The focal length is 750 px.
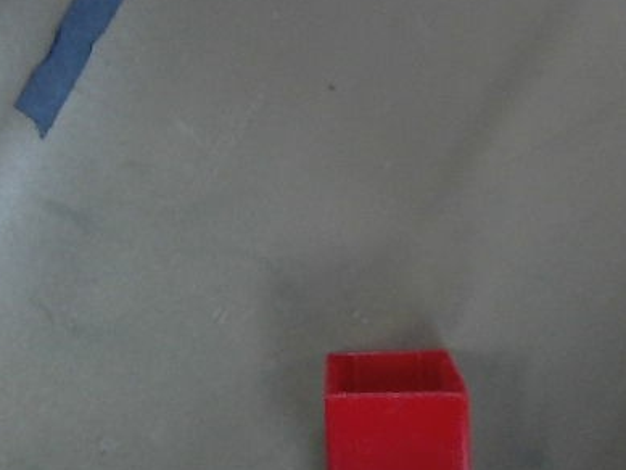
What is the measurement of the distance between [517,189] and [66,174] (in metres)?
0.110

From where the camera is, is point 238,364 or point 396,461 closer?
point 396,461

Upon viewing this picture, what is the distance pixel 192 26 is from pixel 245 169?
36 mm

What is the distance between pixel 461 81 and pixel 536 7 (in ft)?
0.080

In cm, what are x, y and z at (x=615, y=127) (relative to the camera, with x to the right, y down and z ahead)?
(7.3, -2.6, 17.9)

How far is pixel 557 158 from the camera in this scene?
0.593ft

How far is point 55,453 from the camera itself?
19.5cm

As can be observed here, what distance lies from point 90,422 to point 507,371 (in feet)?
0.352

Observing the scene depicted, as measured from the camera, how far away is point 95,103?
0.601 feet

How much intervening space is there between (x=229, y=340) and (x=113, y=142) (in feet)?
0.185

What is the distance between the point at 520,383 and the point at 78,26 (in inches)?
5.50

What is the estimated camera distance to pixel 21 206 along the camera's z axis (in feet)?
0.614

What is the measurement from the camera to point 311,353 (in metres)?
0.189

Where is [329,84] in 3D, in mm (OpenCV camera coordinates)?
(4, -36, 180)

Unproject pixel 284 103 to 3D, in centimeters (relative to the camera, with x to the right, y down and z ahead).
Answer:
(-0.7, -3.2, 18.1)

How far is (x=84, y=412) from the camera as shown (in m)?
0.193

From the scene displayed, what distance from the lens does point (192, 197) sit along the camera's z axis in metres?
0.185

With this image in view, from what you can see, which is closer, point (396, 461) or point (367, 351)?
point (396, 461)

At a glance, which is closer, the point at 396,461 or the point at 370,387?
the point at 396,461

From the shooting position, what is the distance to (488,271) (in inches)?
7.28

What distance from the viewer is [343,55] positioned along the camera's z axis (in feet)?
0.589
